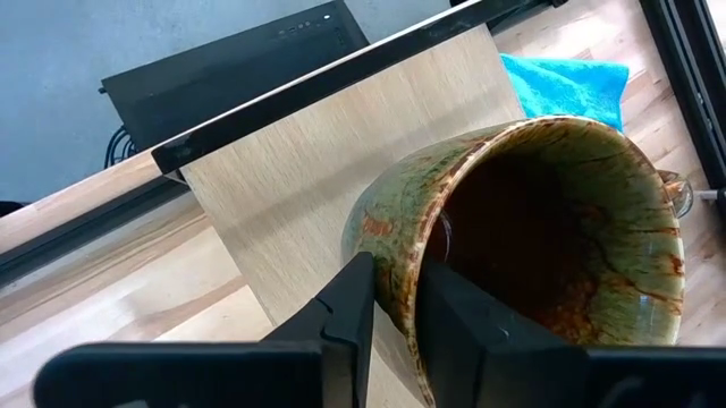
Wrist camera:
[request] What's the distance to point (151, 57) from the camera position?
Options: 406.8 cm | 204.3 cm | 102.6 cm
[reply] 102.6 cm
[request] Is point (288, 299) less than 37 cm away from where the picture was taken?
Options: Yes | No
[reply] Yes
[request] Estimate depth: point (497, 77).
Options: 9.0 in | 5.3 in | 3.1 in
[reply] 9.0 in
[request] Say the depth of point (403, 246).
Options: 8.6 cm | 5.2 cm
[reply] 8.6 cm
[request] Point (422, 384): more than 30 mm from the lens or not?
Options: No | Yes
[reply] Yes
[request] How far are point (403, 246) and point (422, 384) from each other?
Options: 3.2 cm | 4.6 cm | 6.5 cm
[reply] 3.2 cm
